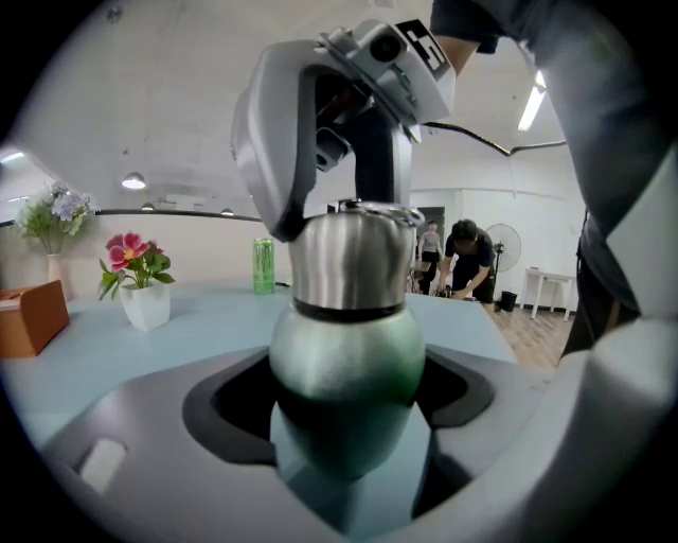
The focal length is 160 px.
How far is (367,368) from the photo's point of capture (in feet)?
0.207

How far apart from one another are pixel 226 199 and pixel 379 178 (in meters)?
6.778

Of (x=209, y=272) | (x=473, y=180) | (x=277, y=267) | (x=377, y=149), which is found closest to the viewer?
(x=377, y=149)

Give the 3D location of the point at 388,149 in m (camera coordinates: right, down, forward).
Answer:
(0.031, -0.079, 0.087)

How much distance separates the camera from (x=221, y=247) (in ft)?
1.806

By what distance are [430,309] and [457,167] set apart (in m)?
3.582

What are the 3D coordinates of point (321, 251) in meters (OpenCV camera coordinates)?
(-0.007, -0.007, 0.063)

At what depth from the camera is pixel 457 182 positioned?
2.438 metres

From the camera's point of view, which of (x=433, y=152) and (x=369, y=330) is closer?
(x=369, y=330)

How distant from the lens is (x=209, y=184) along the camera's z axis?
162.08 inches

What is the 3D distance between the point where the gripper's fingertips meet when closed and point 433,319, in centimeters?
23.8

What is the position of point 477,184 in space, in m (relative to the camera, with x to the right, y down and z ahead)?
(2.568, -1.619, 2.223)

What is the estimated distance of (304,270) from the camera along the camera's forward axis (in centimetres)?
7.2

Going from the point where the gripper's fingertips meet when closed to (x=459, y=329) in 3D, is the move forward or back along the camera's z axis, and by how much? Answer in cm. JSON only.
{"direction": "forward", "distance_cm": 11.5}

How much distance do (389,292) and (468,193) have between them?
370.0cm

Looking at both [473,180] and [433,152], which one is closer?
[473,180]

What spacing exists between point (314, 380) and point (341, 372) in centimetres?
1.4

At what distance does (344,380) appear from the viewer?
0.063 metres

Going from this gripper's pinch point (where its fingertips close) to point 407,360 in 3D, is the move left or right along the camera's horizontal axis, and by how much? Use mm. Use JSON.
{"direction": "right", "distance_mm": 25}

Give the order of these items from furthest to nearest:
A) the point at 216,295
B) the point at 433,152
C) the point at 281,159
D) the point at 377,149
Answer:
the point at 433,152 > the point at 216,295 > the point at 377,149 > the point at 281,159

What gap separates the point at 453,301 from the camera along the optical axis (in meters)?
0.378

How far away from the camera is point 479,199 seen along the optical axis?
2.315 m

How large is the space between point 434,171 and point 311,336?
3.784 meters

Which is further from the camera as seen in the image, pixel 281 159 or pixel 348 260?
pixel 348 260

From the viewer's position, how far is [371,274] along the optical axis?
0.214 ft

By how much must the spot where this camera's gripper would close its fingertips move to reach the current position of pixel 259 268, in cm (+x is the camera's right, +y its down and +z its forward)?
(-22.2, -5.7, 28.4)

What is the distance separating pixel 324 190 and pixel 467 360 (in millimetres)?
4821
